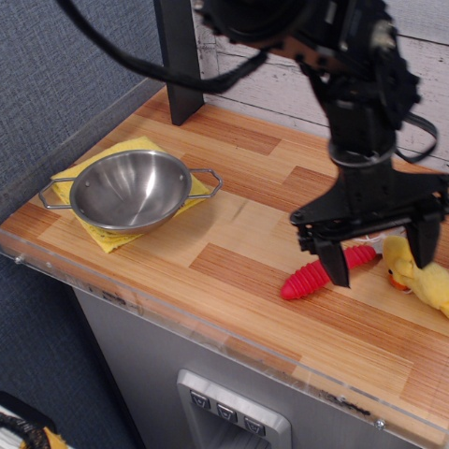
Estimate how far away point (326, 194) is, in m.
0.365
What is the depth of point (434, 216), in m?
0.353
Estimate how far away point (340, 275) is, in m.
0.380
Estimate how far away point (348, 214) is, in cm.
34.8
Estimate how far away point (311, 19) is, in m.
0.227
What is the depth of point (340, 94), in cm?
29.9
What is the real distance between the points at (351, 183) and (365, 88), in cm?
5.7
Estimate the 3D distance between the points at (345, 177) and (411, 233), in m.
0.090
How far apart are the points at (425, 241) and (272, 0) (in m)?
0.213
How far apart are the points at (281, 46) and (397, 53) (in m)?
0.069
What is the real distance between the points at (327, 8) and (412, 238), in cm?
19.6
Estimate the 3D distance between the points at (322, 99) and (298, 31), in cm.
9.0
